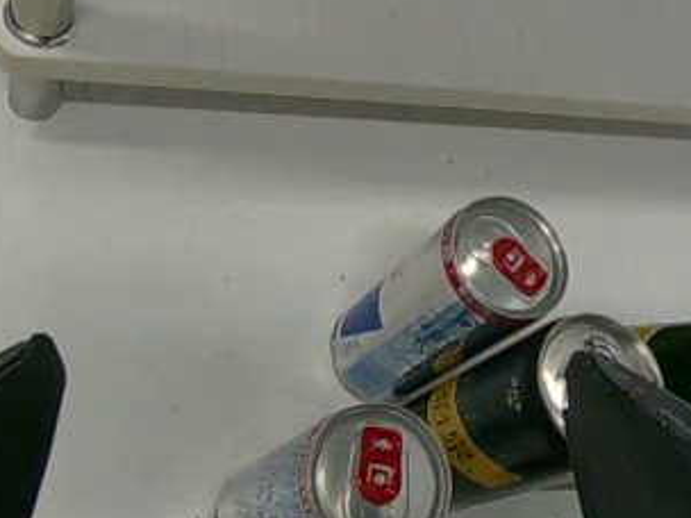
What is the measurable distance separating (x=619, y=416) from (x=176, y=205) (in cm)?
34.9

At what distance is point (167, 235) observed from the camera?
0.437 m

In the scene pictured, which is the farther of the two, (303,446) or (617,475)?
(303,446)

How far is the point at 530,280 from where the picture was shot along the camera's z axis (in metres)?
0.342

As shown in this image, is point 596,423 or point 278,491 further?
point 278,491

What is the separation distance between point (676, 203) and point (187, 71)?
1.102ft

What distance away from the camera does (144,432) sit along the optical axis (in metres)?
0.399

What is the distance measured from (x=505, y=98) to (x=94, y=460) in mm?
272

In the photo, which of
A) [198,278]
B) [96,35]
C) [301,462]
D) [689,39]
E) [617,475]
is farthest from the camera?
[689,39]

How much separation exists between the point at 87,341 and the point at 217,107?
146 millimetres

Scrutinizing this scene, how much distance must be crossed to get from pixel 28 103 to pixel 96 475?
0.178 meters

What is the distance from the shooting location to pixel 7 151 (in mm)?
424

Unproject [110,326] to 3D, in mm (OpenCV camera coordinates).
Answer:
(-109, 31, 411)

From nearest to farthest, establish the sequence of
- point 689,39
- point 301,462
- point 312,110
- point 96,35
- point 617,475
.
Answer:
point 617,475, point 301,462, point 96,35, point 312,110, point 689,39

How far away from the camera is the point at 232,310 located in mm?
436

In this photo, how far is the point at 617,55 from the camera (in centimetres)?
50.6

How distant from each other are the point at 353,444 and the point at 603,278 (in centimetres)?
28.4

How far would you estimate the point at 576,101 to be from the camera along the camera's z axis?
0.484 m

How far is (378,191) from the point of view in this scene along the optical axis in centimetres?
49.2

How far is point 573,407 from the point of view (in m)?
0.145

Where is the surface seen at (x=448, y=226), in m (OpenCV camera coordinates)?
(0.040, -0.013, 0.342)

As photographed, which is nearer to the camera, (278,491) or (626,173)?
(278,491)

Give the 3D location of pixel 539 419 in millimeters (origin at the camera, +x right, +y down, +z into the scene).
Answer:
(68, 56, 312)
